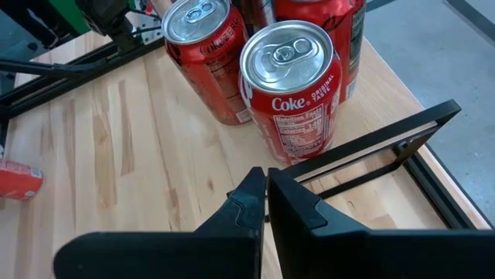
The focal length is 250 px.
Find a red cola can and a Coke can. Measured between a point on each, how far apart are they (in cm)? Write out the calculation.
Red cola can: at (337, 15), depth ≈ 16.7 cm
Coke can: at (21, 178), depth ≈ 46.3 cm
Offset across the image ≈ 50.6 cm
Depth offset = 46.3 − 16.7 = 29.6 cm
Straight-line distance = √(offset across the image² + depth offset²) = √(50.6² + 29.6²) = 58.6 cm
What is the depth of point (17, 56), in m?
2.216
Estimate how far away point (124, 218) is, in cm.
42.9
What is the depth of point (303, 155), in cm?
20.3
